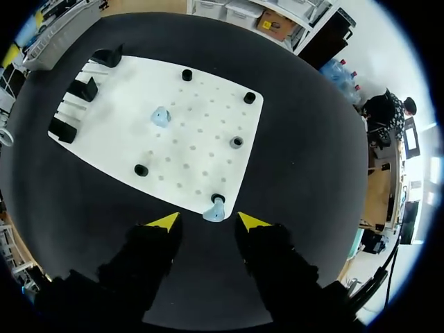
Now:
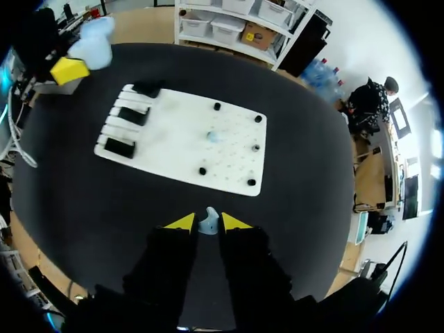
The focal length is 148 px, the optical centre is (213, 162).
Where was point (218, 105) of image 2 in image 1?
[189, 73]
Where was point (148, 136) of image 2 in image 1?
[92, 114]
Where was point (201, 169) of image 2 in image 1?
[139, 167]
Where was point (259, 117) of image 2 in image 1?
[252, 96]
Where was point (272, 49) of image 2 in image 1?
[290, 41]
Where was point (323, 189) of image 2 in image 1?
[329, 213]
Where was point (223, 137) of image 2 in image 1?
[185, 119]
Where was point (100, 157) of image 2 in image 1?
[51, 139]
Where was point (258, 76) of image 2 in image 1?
[261, 48]
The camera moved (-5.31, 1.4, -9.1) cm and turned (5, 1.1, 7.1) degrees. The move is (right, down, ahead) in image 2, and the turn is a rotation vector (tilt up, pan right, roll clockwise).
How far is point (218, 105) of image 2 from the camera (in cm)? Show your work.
Match in image 1: (189, 73)
Lens distortion: too large to triangulate
Depth: about 24.4 cm
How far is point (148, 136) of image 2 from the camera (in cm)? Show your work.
Match in image 1: (92, 114)
Lens distortion: too large to triangulate
Depth: about 22.2 cm
